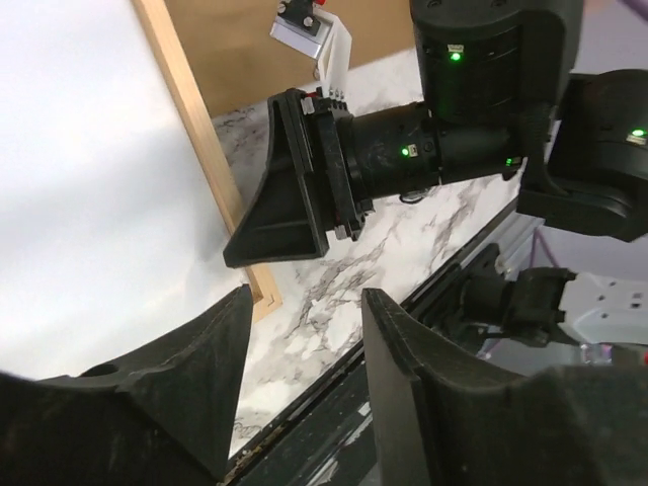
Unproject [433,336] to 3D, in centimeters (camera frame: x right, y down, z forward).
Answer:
(2.6, 2.1, 9.5)

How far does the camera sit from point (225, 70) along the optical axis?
0.303 meters

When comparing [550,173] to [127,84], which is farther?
[127,84]

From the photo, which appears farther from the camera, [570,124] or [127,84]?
[127,84]

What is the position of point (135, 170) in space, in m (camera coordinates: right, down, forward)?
(-0.131, -0.053, 0.270)

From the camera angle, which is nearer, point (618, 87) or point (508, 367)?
point (618, 87)

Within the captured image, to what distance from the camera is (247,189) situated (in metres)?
0.325

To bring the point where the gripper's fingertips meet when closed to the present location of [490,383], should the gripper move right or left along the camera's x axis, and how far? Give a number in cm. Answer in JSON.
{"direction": "right", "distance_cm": 3.2}

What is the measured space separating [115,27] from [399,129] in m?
0.196

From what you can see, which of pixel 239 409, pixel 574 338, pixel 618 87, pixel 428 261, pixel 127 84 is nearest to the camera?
pixel 618 87

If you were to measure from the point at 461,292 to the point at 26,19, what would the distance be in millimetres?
499

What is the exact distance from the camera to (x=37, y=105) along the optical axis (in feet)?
0.764

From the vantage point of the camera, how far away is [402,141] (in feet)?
0.774

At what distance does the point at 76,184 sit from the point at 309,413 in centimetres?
28.5

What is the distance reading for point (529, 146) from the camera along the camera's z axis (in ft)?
0.671

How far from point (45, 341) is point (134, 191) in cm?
10.9

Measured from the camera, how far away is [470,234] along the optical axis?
551 millimetres

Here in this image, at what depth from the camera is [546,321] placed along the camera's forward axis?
0.418 m

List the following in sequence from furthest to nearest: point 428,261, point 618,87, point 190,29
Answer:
point 428,261, point 190,29, point 618,87

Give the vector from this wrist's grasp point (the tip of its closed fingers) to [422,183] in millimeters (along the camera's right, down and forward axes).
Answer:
(67, -59, 101)

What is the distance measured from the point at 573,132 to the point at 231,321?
8.01 inches

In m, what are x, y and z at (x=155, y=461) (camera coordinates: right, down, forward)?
(-0.028, 0.035, 0.063)

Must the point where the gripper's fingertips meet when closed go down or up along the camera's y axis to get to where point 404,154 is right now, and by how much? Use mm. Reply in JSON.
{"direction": "up", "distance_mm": 75}

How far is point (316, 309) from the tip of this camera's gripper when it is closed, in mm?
238

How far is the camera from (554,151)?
21.4 cm

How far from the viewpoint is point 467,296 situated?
1.706 feet

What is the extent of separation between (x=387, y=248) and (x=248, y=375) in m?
0.201
